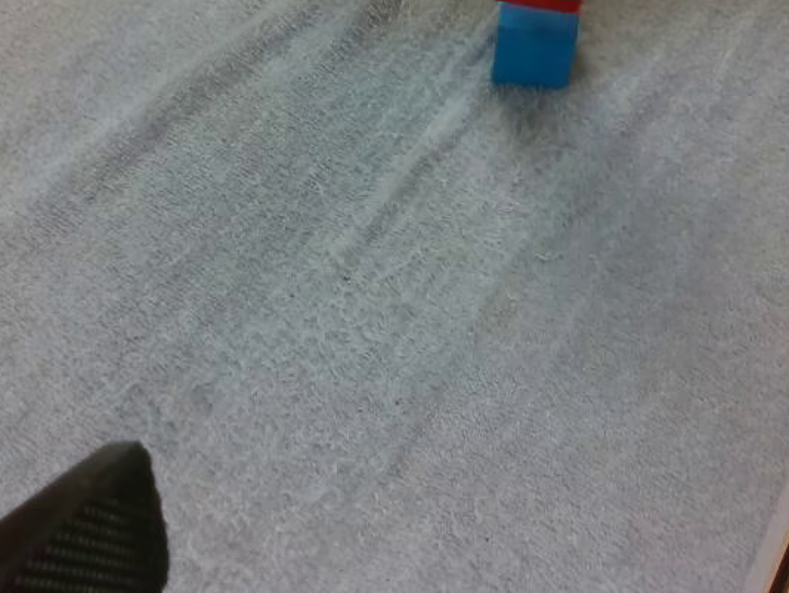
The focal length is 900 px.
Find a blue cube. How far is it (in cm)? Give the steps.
Pixel: (537, 39)
Edge pixels: (497, 42), (573, 51)
Size in pixels = sqrt((573 - 497)**2 + (51 - 42)**2) = 77 px
Physical size ~ 3.7 cm
Distance from the camera = focal length * physical size / size in pixels = 900 * 3.7 / 77 = 43.2 cm
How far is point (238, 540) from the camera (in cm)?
34.6
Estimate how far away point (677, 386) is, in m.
0.378
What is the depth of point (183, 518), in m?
0.349
